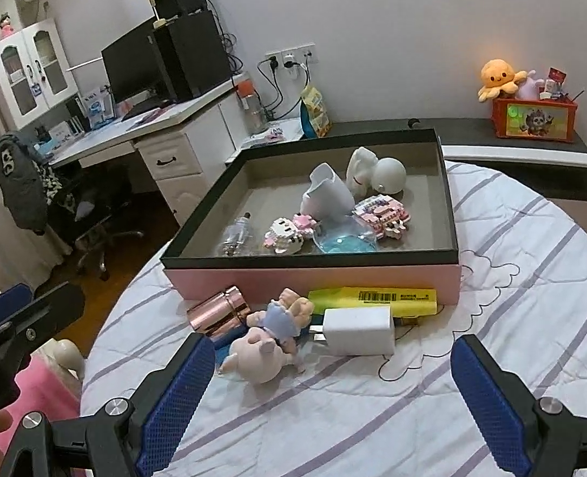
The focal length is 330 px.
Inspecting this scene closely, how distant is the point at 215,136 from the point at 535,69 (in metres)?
1.35

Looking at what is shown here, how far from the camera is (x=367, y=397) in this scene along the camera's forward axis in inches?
8.31

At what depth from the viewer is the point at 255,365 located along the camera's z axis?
220 millimetres

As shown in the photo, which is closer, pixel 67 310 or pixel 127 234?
pixel 67 310

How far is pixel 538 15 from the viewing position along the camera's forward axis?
2.625 ft

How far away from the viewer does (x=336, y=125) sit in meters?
1.45

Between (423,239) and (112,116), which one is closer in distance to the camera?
(423,239)

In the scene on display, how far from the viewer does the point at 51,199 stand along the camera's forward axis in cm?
144.6

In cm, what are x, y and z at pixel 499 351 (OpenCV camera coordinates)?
(14.8, 8.2, 19.9)

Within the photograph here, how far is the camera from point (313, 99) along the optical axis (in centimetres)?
132.0

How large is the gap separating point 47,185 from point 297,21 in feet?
4.98

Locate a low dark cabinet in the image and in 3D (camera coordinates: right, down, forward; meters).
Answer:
(516,138), at (0.802, -0.377, 0.985)

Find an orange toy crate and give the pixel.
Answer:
(535, 119)

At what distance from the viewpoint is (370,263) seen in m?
0.24

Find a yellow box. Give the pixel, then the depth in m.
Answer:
[375,299], 0.244 m

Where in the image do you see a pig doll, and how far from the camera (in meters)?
(264, 344), 0.219 meters

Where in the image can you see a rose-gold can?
[221, 312]

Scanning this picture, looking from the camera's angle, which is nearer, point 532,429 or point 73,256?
point 532,429

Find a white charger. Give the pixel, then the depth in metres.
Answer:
[359, 331], 0.222 metres

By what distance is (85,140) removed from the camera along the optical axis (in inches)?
67.97

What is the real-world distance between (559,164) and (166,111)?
150.3 centimetres

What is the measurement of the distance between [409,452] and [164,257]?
27.6cm

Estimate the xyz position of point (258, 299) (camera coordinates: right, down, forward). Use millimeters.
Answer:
(-33, 56, 309)
